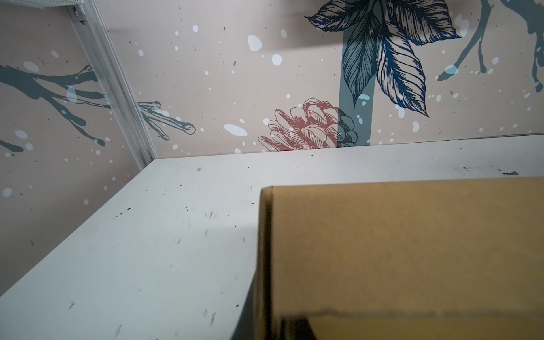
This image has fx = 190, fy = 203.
> the depth at pixel x=241, y=174?
That's 42.7 centimetres.
> Camera-to-pixel x=285, y=97 range?
49.2 centimetres from the camera.
> Camera distance of pixel x=286, y=130?
Depth: 52.7 centimetres.
